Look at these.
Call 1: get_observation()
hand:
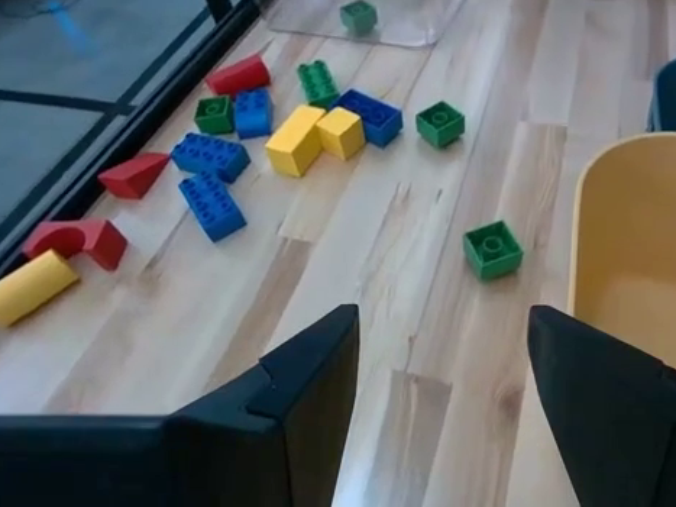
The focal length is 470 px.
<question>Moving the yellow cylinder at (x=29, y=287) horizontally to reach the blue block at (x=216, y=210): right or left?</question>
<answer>Right.</answer>
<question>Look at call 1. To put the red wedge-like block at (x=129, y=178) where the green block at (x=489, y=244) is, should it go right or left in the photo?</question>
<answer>Right.</answer>
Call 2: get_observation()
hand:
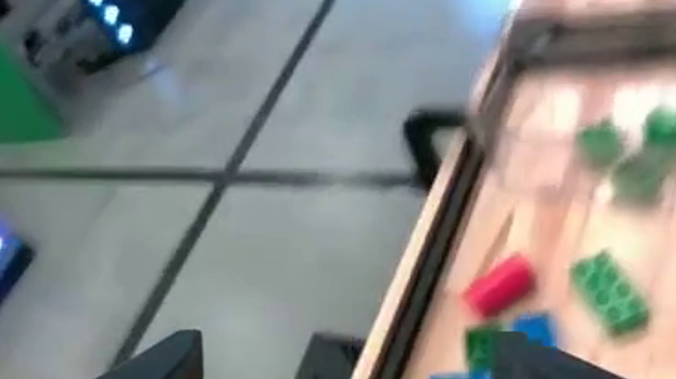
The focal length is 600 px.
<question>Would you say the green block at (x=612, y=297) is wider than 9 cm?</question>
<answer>No.</answer>
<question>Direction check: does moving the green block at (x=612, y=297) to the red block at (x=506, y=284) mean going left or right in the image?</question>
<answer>Left.</answer>
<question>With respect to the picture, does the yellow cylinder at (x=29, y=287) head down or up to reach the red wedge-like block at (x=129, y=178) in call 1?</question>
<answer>Up.</answer>
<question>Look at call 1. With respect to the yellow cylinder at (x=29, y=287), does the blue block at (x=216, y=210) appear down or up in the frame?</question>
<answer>Up.</answer>
